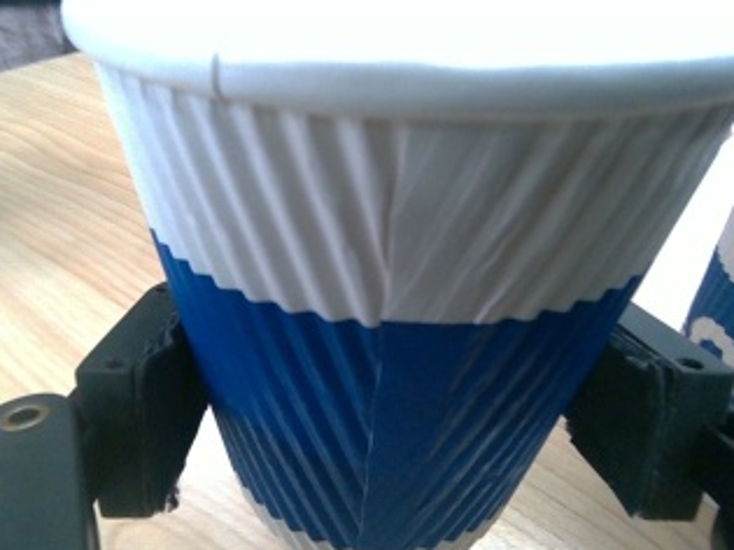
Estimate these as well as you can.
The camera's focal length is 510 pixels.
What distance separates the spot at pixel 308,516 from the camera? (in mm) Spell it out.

Seventy-three millimetres

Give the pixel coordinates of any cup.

399,348

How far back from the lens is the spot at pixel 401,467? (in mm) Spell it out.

Sixty-four millimetres

